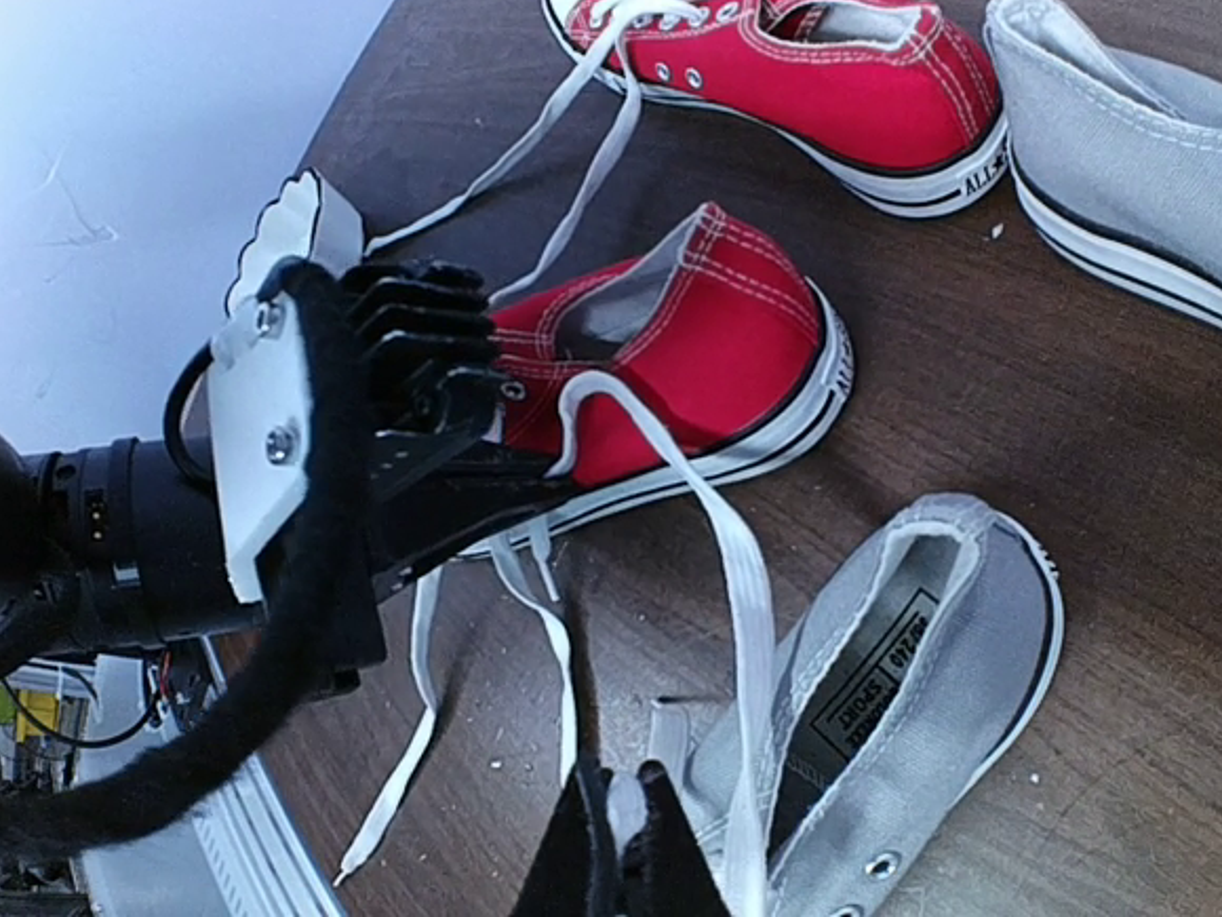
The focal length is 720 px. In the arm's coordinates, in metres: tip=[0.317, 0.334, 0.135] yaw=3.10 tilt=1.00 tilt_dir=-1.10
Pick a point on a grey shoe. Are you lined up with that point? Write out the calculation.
Grey shoe: pixel (1142, 159)
Going straight down, the gripper lands at: (789, 754)
Offset right in the image ≈ 0.104 m
Offset up in the image ≈ 0.111 m
Image right, in the arm's axes = (cos(yaw), sin(yaw)) = (cos(3.10), sin(3.10)) = (-0.999, 0.042)
Image up, in the arm's axes = (-sin(yaw), cos(yaw)) = (-0.042, -0.999)
Move = offset right * image right + offset up * image up = 0.104 * (-0.999, 0.042) + 0.111 * (-0.042, -0.999) = (-0.109, -0.107) m
New position = tip + move = (0.317, 0.334) + (-0.109, -0.107) = (0.208, 0.227) m
Length of the move = sqrt((-0.109)^2 + (-0.107)^2) = 0.153 m
Lined up (within 0.02 m)? 0.153 >= 0.02, so no
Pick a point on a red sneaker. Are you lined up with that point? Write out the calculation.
Red sneaker: pixel (763, 32)
Going straight down, the gripper lands at: (789, 754)
Offset right in the image ≈ 0.021 m, after correcting for the viewing angle (in raw pixels, the point is left of the landing spot)
Offset up in the image ≈ 0.198 m
Image right, in the arm's axes = (cos(yaw), sin(yaw)) = (cos(3.10), sin(3.10)) = (-0.999, 0.042)
Image up, in the arm's axes = (-sin(yaw), cos(yaw)) = (-0.042, -0.999)
Move = offset right * image right + offset up * image up = 0.021 * (-0.999, 0.042) + 0.198 * (-0.042, -0.999) = (-0.029, -0.197) m
New position = tip + move = (0.317, 0.334) + (-0.029, -0.197) = (0.288, 0.137) m
Length of the move = sqrt((-0.029)^2 + (-0.197)^2) = 0.199 m
Lined up (within 0.02 m)? 0.199 >= 0.02, so no
